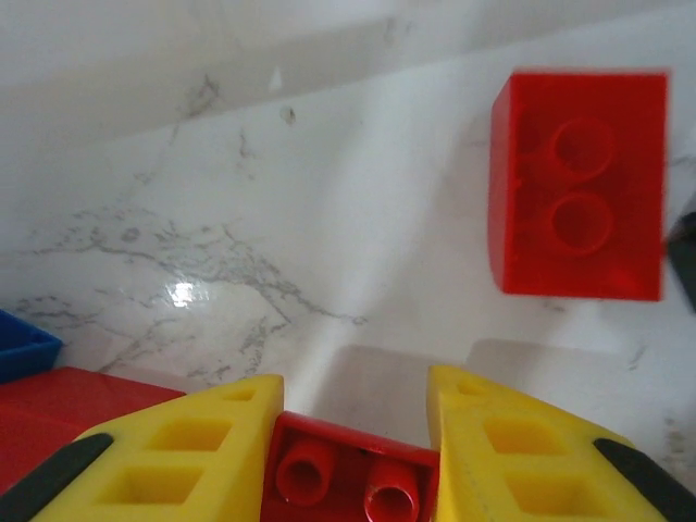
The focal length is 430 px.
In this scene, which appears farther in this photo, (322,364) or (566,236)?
(322,364)

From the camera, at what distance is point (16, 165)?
0.13 metres

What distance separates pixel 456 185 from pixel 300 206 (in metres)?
0.04

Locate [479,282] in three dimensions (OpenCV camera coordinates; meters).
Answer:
(0.035, 0.006, 0.112)

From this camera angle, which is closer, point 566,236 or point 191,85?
point 566,236

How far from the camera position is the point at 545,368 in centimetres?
11.0

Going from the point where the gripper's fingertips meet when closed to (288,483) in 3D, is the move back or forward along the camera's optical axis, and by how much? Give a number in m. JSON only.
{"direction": "back", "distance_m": 0.022}

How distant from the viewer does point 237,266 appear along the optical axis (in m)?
0.12

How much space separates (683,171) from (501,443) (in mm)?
89

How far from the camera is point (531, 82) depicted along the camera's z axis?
0.09 metres

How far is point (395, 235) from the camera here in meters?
0.12

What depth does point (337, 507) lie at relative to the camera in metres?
0.07

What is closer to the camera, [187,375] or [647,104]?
[647,104]

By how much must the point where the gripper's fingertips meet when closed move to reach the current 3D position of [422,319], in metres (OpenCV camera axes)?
(0.019, -0.014, 0.018)

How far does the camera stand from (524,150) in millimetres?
91

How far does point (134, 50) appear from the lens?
124 mm

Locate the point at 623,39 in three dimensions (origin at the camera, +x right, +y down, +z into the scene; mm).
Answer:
(72, -57, 110)

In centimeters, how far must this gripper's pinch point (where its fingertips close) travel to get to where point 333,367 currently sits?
2.1

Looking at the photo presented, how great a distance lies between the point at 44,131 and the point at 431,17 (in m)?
0.12

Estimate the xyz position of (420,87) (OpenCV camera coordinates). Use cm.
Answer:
(2.0, -4.7, 11.5)

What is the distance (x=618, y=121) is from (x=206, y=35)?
11.0 centimetres

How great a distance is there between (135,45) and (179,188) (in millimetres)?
45

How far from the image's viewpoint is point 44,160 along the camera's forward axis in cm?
12.6

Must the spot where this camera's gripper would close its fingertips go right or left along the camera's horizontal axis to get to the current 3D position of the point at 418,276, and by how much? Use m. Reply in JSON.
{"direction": "right", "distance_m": 0.018}

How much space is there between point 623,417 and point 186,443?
105 mm
